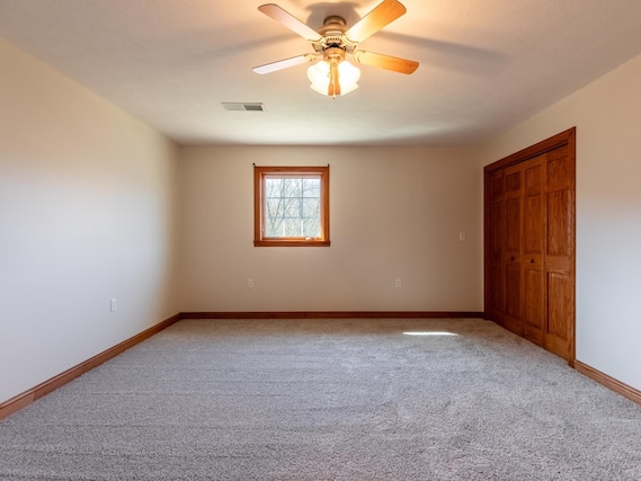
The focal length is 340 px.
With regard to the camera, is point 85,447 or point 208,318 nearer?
point 85,447

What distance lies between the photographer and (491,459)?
165 cm

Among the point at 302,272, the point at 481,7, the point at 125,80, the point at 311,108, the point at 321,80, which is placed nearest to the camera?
the point at 481,7

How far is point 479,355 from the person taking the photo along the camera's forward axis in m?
3.12

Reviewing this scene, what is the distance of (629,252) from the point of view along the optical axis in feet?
7.58

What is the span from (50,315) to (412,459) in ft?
8.53

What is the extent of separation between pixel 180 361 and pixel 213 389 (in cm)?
76

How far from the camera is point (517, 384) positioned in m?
2.48

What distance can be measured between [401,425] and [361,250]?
2847 mm

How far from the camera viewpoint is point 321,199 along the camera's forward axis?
15.5ft

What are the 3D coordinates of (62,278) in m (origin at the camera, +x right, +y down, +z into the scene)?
(-1.94, 0.29, 2.66)

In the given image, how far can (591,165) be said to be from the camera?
264cm

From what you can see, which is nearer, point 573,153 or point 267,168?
point 573,153

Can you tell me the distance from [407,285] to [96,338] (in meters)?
3.50

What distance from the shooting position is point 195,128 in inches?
156

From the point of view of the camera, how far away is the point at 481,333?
383cm

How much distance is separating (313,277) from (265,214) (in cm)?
110

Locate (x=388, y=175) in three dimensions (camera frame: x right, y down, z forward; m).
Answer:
(0.93, -0.89, 4.64)

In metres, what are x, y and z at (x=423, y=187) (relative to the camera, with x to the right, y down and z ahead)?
(1.40, -0.72, 4.62)

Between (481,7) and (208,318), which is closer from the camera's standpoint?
(481,7)

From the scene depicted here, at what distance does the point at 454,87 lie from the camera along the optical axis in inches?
109

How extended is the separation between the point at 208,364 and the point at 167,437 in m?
1.12

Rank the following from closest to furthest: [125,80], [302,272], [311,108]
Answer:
[125,80] < [311,108] < [302,272]
